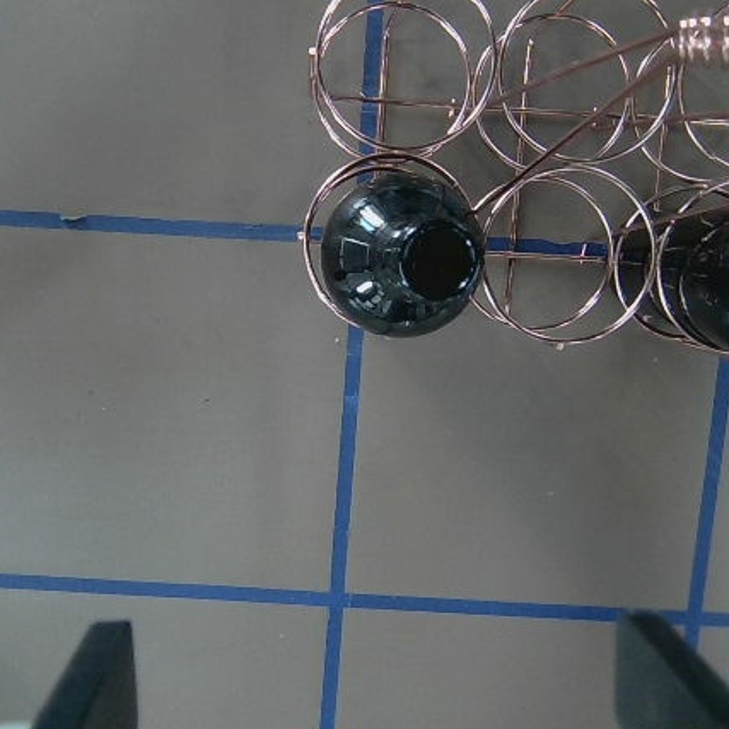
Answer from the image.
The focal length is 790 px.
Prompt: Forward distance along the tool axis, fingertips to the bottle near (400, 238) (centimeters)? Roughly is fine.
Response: Something like 10 cm.

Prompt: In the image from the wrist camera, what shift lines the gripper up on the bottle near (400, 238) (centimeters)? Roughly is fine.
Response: Slide 2 cm to the right and 8 cm up.

